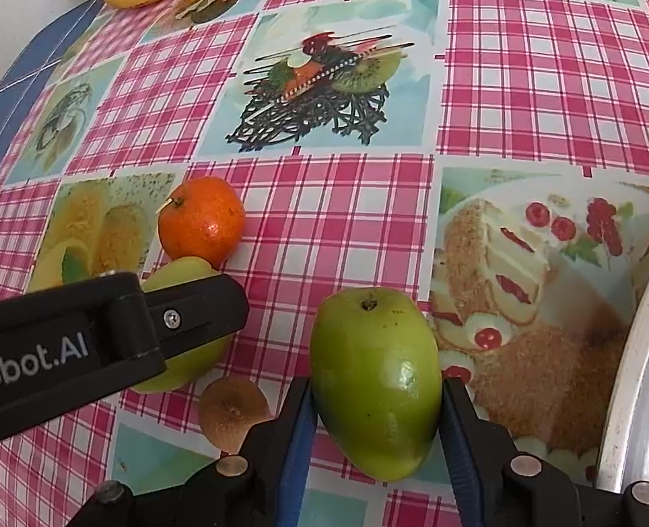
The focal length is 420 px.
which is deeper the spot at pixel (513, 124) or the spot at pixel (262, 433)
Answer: the spot at pixel (513, 124)
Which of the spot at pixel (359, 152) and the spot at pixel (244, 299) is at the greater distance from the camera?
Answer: the spot at pixel (359, 152)
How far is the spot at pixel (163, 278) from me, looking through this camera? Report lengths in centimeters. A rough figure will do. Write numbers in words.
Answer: fourteen centimetres
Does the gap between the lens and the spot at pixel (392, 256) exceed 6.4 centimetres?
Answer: yes
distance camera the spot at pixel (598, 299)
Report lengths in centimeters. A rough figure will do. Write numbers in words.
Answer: twelve centimetres
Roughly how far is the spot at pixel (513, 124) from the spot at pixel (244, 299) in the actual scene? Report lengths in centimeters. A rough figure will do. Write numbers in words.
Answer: thirteen centimetres
